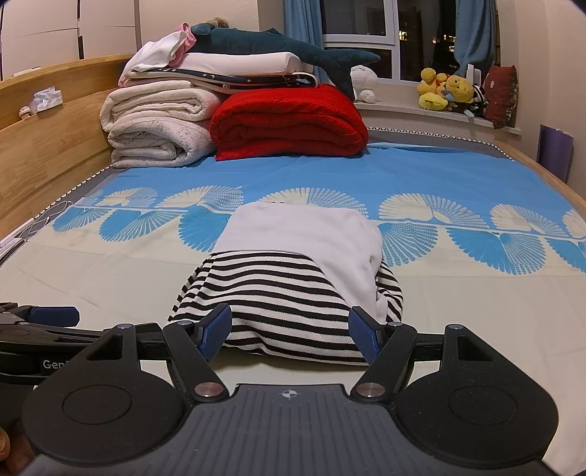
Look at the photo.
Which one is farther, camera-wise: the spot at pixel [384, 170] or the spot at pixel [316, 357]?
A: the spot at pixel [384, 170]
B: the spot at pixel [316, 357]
A: the spot at pixel [384, 170]
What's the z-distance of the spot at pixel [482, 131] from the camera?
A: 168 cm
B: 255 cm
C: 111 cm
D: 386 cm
C: 111 cm
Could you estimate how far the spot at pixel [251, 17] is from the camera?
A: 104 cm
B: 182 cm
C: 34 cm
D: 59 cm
A: 104 cm
